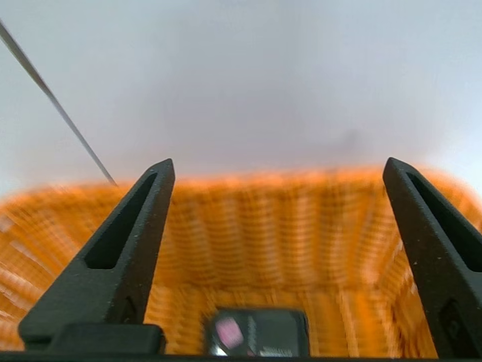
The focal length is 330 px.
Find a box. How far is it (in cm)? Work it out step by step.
Pixel: (257, 332)
Endpoints: (205, 331), (307, 333)
Size in pixels = √((307 − 205)² + (333 − 331)²) = 102 px
Real size ≈ 4.3 cm
Distance from the camera = focal length × real size ÷ size in pixels = 330 × 4.3 ÷ 102 = 13.9 cm
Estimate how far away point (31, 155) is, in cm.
19.9
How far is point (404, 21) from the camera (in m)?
0.133
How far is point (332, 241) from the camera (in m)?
0.216
